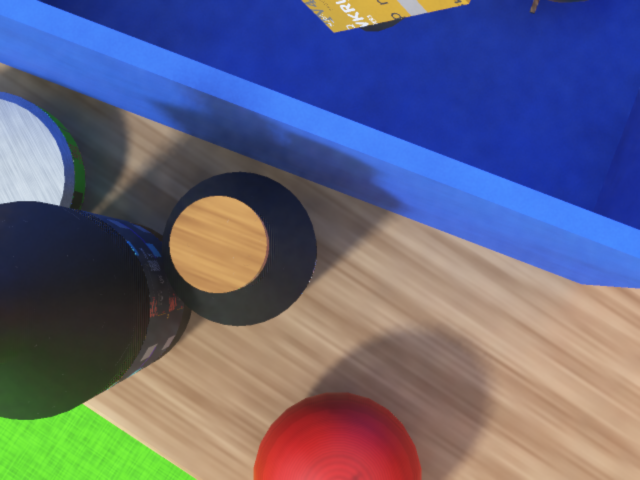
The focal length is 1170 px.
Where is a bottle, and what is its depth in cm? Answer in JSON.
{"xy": [239, 249], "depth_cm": 36.1}
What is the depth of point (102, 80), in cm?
47.1
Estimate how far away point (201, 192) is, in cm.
44.0
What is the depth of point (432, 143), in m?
0.590
